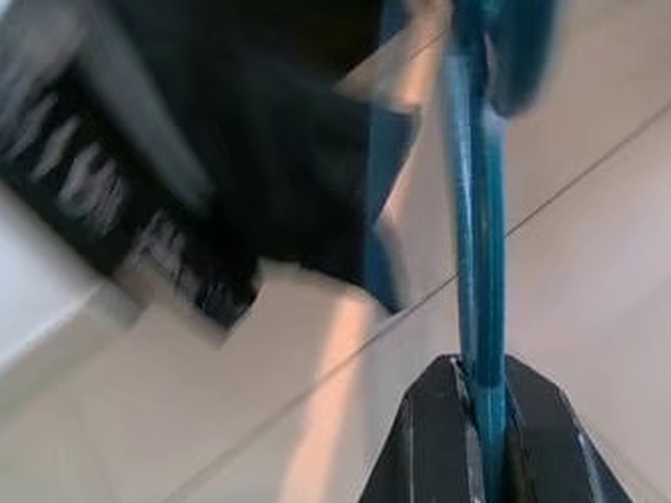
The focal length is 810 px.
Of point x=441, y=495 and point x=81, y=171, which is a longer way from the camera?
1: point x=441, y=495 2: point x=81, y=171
2
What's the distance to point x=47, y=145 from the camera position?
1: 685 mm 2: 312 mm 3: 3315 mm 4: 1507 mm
2
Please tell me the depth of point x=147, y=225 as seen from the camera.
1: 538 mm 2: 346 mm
2
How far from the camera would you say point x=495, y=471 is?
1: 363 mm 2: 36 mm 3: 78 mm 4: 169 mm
3
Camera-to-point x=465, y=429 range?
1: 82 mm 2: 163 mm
1
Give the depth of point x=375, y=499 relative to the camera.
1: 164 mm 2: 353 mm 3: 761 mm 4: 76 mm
4
